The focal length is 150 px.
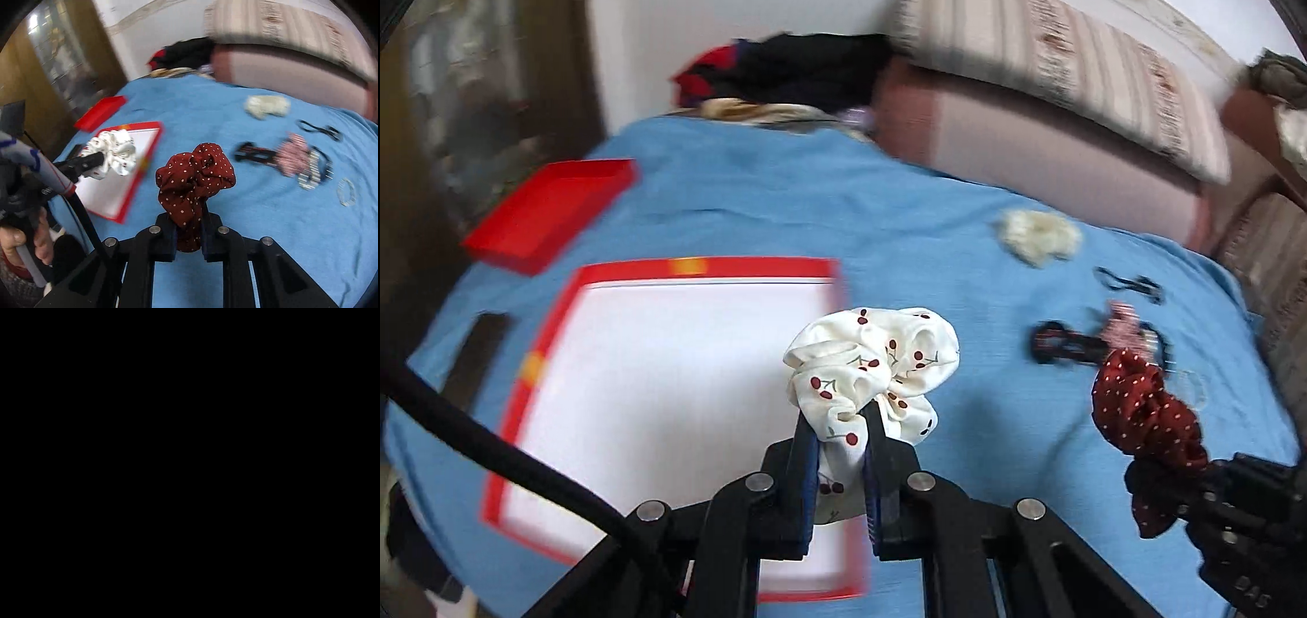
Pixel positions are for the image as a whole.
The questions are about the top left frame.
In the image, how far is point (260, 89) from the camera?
1.426ft

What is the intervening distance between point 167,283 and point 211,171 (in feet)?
0.599

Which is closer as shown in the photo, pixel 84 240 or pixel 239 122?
pixel 84 240

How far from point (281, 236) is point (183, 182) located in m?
0.186

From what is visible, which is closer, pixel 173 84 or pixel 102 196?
pixel 102 196

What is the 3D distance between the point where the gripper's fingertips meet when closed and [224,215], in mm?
107

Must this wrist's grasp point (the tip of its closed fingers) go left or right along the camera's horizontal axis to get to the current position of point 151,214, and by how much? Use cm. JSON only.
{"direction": "left", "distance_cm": 6.1}

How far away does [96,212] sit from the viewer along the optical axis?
253 millimetres

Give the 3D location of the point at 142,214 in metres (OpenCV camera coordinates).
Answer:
(-0.079, 0.092, 0.241)

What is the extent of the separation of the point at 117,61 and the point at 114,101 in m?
0.614

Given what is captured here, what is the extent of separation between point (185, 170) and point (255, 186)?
17.9cm

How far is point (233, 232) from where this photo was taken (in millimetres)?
73

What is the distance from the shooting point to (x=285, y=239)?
0.157 m

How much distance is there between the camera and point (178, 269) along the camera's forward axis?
170mm

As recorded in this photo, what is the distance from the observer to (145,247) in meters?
0.062

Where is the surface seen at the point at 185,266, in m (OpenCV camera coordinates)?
(-0.001, 0.148, 0.171)

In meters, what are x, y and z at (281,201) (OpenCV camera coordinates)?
(0.157, 0.062, 0.196)

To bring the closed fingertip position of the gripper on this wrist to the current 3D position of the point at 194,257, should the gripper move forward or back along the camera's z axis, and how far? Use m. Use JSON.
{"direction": "forward", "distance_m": 0.048}

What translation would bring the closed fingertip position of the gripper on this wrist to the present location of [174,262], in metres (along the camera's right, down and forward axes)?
(-0.019, 0.110, 0.048)

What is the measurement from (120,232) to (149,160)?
0.169 m

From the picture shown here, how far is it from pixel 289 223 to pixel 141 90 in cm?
72.0

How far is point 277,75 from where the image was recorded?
383 millimetres

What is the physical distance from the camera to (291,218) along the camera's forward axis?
6.79 inches

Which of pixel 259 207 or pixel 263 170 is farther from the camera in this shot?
pixel 263 170

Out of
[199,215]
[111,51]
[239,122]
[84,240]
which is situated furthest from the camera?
[111,51]

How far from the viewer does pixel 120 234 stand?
222mm

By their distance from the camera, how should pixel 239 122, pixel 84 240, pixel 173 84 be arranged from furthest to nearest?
pixel 173 84
pixel 239 122
pixel 84 240
